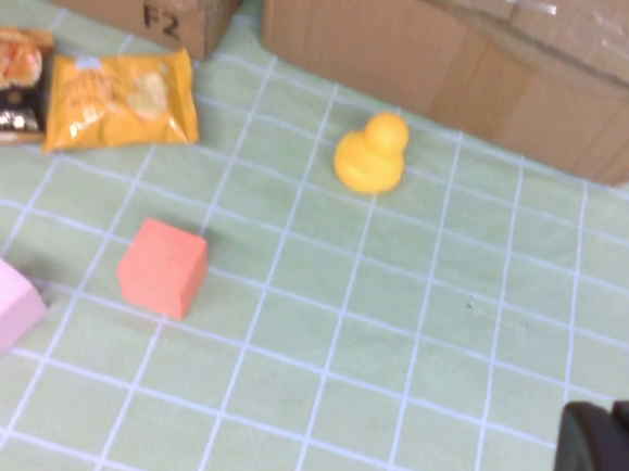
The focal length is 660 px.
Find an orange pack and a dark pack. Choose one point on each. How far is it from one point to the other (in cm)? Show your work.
Orange pack: at (121, 101), depth: about 40.0 cm
Dark pack: at (21, 81), depth: about 40.1 cm
Offset across the image: about 6.2 cm
Depth offset = 40.1 - 40.0 = 0.1 cm
Distance = sqrt(offset across the image^2 + depth offset^2) = sqrt(6.2^2 + 0.1^2) = 6.2 cm
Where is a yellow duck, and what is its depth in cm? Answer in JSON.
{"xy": [372, 153], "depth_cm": 42.1}
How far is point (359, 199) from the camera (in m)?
0.435
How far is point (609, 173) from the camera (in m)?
0.467
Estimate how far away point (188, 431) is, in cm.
34.6
